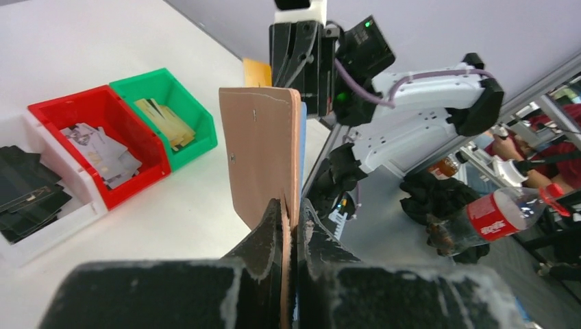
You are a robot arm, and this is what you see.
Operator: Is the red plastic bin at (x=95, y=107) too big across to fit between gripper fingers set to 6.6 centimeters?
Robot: Yes.
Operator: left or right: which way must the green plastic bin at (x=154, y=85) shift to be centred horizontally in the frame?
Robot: right
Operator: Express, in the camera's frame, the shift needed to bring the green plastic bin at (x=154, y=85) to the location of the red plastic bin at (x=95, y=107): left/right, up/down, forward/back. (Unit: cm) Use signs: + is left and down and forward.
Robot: [+6.7, +5.9, -7.5]
